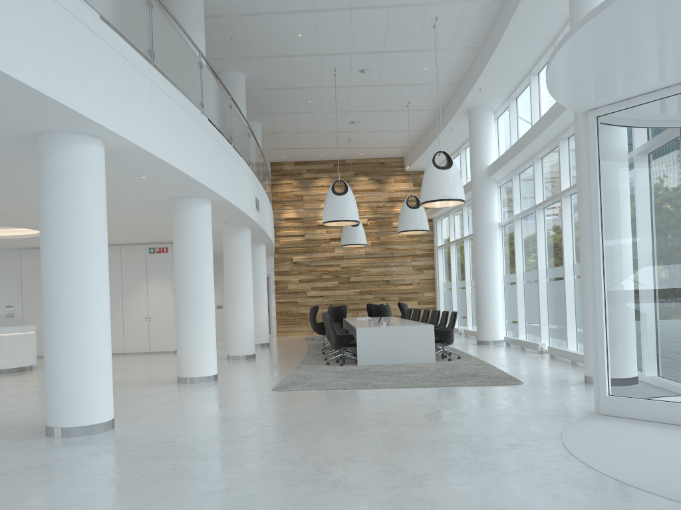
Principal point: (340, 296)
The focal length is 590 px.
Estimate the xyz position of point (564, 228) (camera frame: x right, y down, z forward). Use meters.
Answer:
(4.27, -1.28, 11.25)

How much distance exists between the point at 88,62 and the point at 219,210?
5.69m

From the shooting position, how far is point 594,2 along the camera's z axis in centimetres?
790

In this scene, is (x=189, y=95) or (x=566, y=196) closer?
(x=189, y=95)

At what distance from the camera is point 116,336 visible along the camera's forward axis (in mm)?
16438

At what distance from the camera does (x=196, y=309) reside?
32.0ft

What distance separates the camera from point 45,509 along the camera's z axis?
12.4 feet

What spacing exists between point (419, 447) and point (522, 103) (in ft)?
37.2

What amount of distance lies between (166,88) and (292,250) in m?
15.1

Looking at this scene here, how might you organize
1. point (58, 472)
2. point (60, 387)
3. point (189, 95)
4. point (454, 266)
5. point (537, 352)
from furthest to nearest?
point (454, 266), point (537, 352), point (189, 95), point (60, 387), point (58, 472)

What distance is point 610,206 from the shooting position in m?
5.92

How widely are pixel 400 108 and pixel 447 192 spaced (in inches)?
262

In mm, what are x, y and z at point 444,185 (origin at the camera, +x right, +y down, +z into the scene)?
(1968, -2087, 11153)

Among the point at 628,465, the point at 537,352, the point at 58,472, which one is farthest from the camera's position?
the point at 537,352

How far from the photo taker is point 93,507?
3807 mm

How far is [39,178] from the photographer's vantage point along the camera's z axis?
19.9 ft

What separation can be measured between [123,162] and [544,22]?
7874mm

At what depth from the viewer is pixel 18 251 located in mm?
16495

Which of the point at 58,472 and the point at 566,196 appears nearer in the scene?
the point at 58,472

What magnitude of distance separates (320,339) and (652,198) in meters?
14.6

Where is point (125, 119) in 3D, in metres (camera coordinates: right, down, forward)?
(-2.31, -1.89, 6.32)

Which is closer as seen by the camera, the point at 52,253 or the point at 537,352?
the point at 52,253

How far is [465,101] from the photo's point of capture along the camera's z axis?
48.6 ft
